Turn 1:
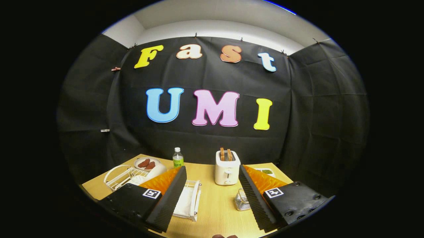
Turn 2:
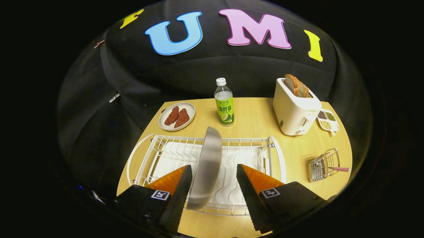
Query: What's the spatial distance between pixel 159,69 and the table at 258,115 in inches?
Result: Somewhere around 24.0 inches.
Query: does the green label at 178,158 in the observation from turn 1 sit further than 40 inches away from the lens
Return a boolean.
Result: False
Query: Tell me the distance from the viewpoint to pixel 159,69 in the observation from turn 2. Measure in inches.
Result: Approximately 19.5 inches.
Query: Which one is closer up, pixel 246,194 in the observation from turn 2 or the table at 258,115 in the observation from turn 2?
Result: That's pixel 246,194 in the observation from turn 2.
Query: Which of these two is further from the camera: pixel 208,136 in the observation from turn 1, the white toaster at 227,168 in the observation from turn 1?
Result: My answer is pixel 208,136 in the observation from turn 1.
